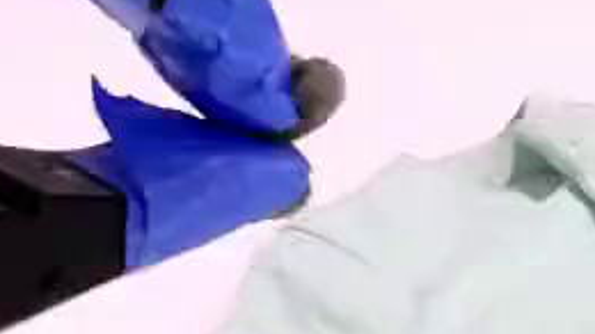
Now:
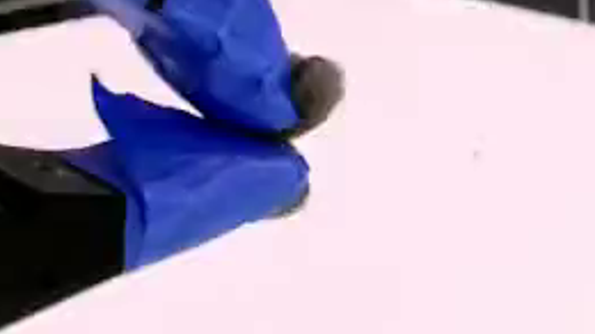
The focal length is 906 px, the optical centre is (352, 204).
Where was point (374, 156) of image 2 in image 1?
[360, 12]
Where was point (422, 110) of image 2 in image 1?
out of view
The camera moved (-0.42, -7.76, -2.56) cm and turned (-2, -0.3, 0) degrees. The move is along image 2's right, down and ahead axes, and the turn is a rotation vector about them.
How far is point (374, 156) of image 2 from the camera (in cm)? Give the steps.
In image 1: (360, 12)
Lens distortion: small
Without the rotation = (360, 12) rotated by (2, 0.3, 0) degrees = (365, -21)
Disparity in y = -21 - 156 = -177 px
Pixels from centre = -21 - 204 = -225 px
Depth = (focal length * move down - pixels from centre * move ahead) / disparity = (906 * (-7.76) - (-225) * (-2.56)) / (-177) = (-7030.56 - 576) / (-177) = -7606.56 / (-177) = 43.0 cm
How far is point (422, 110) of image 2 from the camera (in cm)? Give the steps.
In image 1: out of view, so can't triangulate
Depth by eye ≈ 46.8 cm
